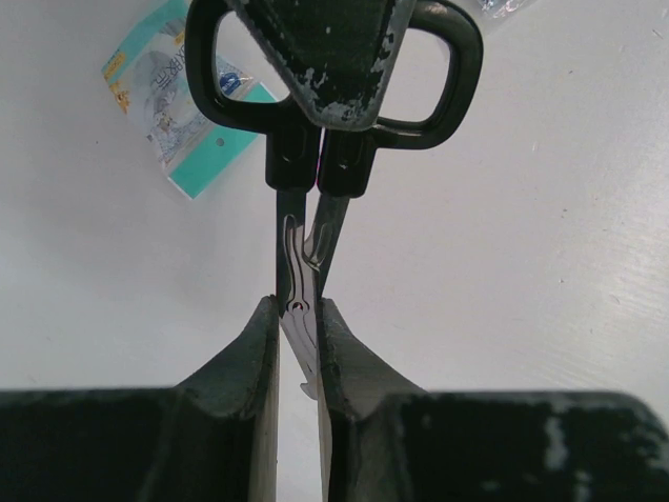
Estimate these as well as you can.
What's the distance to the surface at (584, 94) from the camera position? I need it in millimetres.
219 millimetres
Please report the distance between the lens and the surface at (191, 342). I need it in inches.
12.0 inches
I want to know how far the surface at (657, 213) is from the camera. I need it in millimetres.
226 millimetres
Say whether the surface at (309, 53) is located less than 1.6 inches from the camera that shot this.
no
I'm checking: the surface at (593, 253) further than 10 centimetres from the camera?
yes
